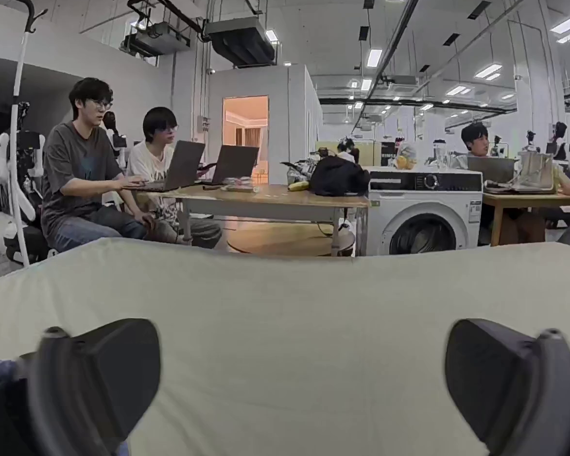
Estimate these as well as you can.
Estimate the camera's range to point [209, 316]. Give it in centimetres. 55.2 cm
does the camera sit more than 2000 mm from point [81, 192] No
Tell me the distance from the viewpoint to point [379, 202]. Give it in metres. 1.214 m
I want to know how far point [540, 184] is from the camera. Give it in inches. 41.0 in
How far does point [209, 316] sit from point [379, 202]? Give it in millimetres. 935 mm
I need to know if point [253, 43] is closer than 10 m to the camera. Yes
